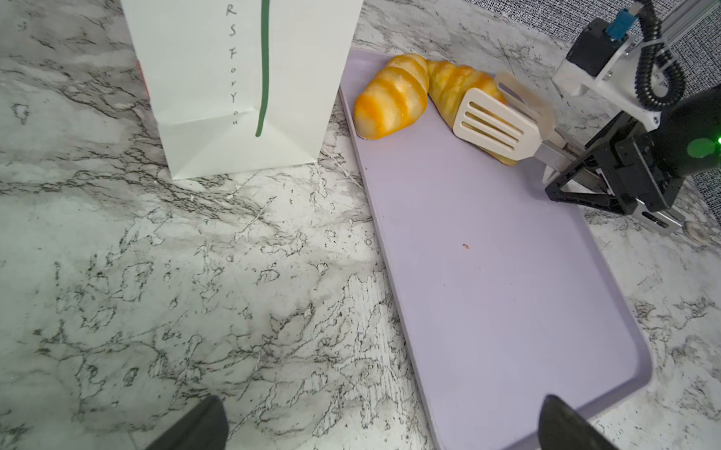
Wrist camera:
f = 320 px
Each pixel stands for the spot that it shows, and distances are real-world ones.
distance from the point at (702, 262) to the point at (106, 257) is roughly 27.5 inches
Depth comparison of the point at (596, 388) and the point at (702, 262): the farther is the point at (702, 262).
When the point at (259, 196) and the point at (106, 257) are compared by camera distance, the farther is the point at (259, 196).
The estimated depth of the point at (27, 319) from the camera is 7.1 inches.
